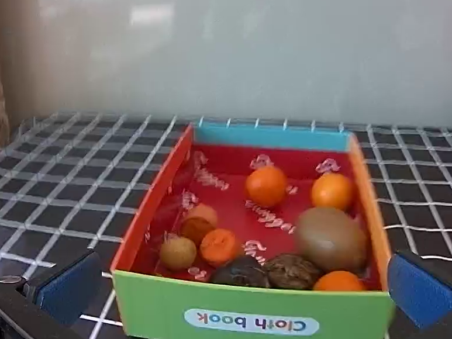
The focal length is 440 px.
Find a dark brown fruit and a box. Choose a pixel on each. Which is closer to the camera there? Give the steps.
Dark brown fruit: at (328, 238), depth ≈ 29.8 cm
Box: at (163, 304), depth ≈ 23.6 cm
Comparison: 23.6 < 29.8
Closer to the camera: box
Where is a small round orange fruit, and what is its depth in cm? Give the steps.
Location: (267, 186)
Edge pixels: (248, 196), (286, 177)
Apparent size = √((286 - 248)² + (196 - 177)²) = 42 px
Physical size ≈ 3.9 cm
Distance from the camera = focal length · physical size / apparent size = 440 · 3.9 / 42 = 40.9 cm
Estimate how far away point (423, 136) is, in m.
0.573
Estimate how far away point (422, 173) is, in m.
0.475
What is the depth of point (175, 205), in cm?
38.5
